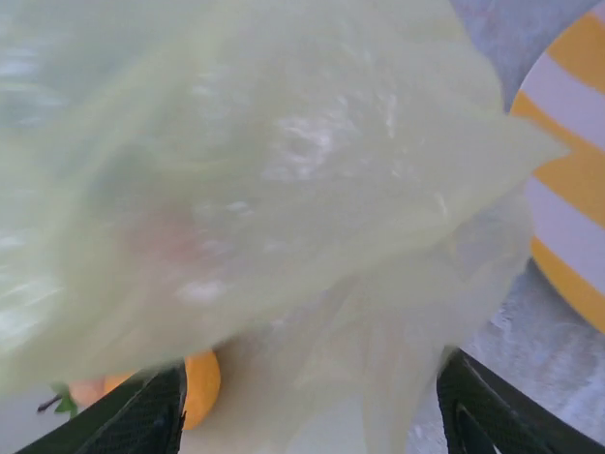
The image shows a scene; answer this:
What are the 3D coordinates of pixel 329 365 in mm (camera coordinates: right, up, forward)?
(17, -85, 233)

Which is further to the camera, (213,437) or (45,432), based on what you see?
(45,432)

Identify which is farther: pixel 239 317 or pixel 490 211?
pixel 239 317

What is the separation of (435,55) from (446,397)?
256 millimetres

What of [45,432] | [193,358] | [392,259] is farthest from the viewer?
[45,432]

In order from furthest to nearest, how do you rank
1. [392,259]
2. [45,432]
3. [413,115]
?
[45,432] → [413,115] → [392,259]

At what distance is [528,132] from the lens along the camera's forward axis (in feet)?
0.741

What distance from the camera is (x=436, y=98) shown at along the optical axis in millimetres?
261

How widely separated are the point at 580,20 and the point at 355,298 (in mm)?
220

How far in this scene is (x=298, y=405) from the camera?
0.232 metres

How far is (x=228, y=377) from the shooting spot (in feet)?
0.842

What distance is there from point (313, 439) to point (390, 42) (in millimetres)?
280

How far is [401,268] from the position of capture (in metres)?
0.238

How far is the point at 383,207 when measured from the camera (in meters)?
0.252

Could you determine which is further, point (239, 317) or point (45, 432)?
point (45, 432)

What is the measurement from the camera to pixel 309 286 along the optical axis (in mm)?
256

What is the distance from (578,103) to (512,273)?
10.9 centimetres

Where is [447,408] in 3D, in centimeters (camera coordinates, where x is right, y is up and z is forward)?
(3.4, -4.2, 8.7)

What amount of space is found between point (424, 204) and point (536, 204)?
62 millimetres

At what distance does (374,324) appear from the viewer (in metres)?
0.232

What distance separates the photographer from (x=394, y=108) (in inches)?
10.59

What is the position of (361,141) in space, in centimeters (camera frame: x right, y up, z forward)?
(4.2, 6.1, 27.0)

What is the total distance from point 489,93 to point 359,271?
0.147 m
